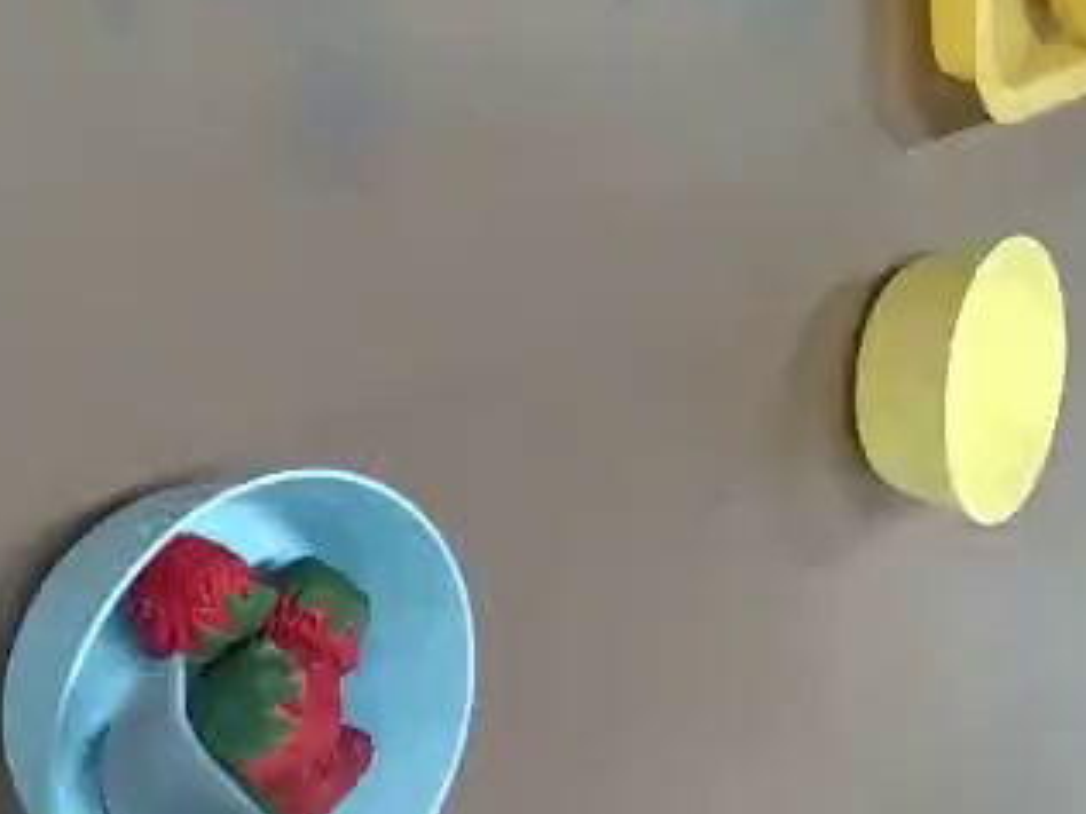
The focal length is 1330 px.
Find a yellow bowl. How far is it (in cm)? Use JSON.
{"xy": [998, 417], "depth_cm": 58.8}
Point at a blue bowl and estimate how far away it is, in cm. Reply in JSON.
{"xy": [393, 561], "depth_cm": 33.6}
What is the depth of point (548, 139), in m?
0.40
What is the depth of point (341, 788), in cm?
33.7
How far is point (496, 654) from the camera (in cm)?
42.1
